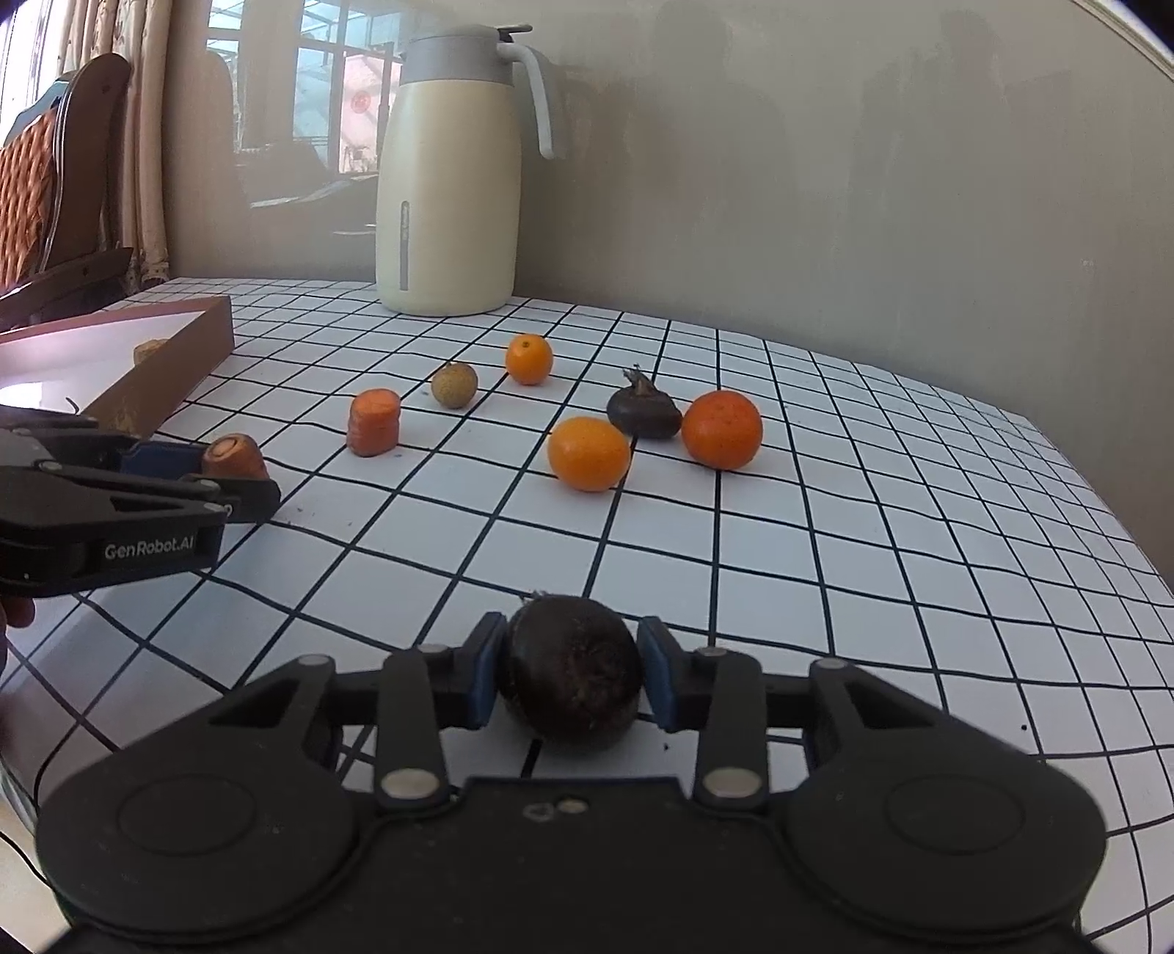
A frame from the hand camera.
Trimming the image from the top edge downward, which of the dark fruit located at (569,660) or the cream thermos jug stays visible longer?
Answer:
the dark fruit
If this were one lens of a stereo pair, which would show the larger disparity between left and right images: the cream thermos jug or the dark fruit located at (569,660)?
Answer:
the dark fruit
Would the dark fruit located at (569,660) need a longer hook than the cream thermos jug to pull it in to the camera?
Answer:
no
